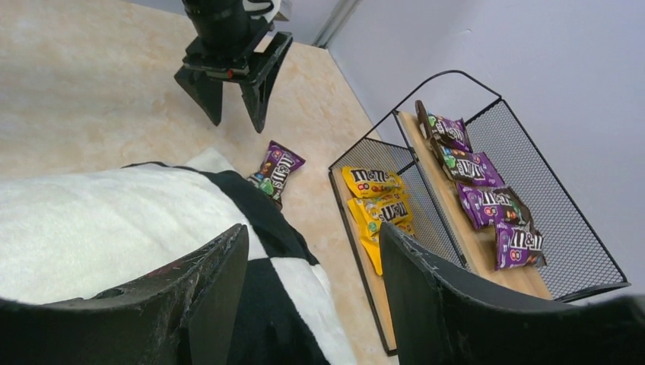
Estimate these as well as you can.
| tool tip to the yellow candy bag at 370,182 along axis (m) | 0.284 |
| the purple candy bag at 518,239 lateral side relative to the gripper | right |
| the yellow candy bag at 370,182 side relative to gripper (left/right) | right |
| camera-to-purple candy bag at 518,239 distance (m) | 0.381 |
